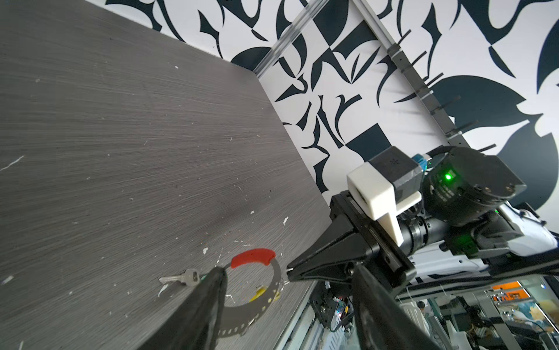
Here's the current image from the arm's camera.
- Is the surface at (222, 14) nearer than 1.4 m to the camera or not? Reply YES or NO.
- YES
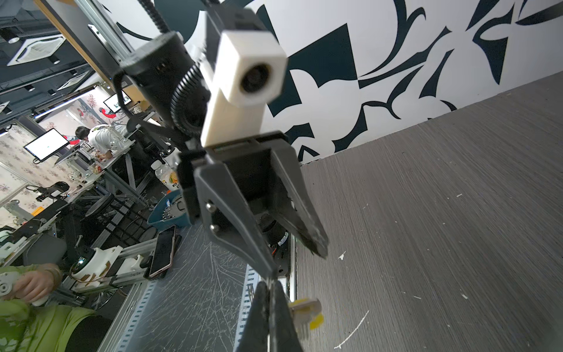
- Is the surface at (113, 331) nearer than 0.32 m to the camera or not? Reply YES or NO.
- NO
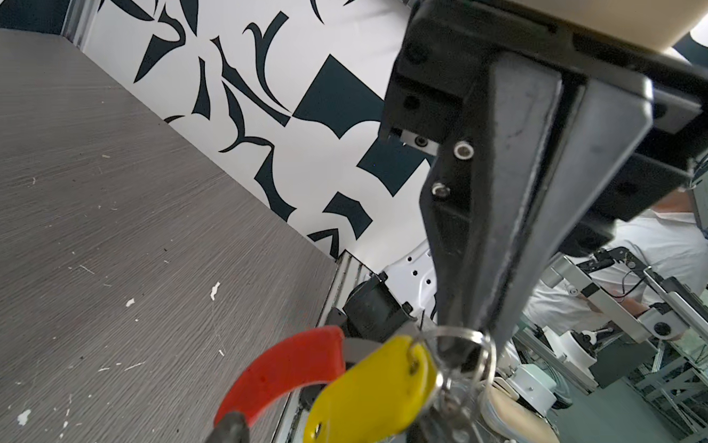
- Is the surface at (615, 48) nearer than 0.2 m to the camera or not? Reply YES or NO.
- YES
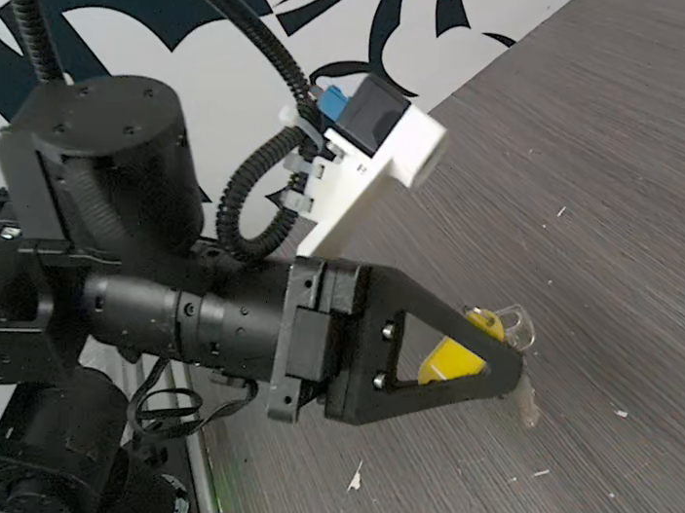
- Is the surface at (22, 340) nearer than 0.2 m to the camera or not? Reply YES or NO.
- NO
